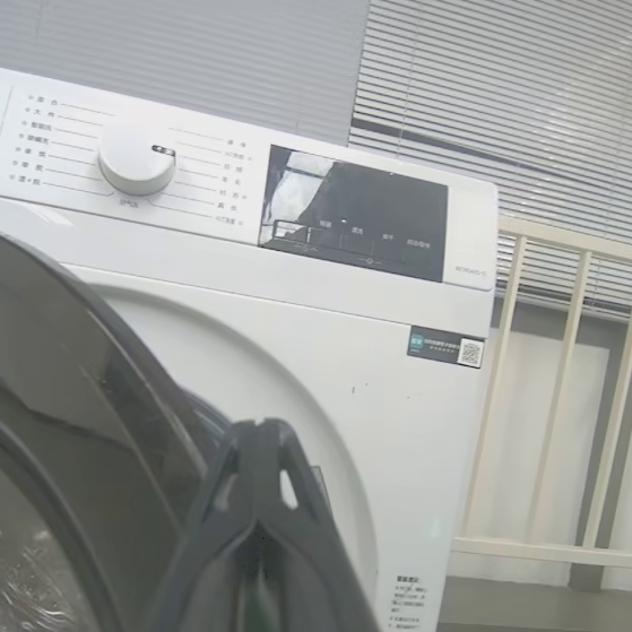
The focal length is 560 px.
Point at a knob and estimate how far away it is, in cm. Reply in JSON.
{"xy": [136, 147], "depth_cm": 38.4}
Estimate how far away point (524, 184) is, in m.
1.133
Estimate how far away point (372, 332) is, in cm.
42.6
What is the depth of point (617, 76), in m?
1.147
